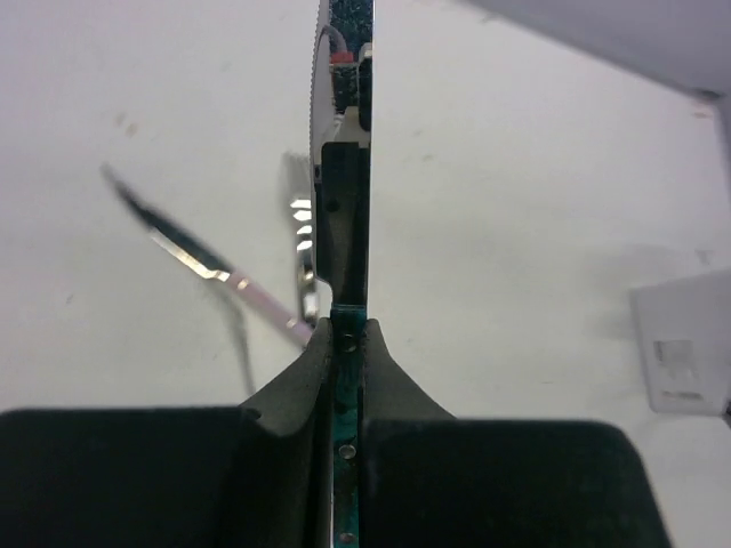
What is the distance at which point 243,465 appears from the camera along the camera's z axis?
0.047 metres

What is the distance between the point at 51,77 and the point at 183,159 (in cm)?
10.3

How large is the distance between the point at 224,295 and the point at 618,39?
63.2 cm

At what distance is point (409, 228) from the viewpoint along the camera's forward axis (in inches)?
16.33

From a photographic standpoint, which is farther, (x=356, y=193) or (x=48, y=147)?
(x=48, y=147)

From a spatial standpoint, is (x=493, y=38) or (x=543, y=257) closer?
(x=543, y=257)

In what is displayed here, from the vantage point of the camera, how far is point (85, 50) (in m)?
0.331

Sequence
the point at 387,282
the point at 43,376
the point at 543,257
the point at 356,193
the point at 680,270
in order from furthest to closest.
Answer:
1. the point at 680,270
2. the point at 543,257
3. the point at 387,282
4. the point at 43,376
5. the point at 356,193

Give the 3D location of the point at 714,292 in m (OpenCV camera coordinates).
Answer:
(0.342, 0.015, 0.440)

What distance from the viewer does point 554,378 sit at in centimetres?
44.8

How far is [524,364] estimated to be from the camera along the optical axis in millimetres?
436

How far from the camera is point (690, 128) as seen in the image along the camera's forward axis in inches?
25.84

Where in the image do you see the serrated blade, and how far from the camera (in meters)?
(343, 69), 0.114 meters

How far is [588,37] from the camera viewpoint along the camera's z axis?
23.57 inches

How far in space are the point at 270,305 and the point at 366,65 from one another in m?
0.247

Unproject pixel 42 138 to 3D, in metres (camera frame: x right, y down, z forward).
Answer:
(-0.230, -0.097, 0.307)

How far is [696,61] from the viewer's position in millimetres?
654

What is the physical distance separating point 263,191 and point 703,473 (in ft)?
1.893
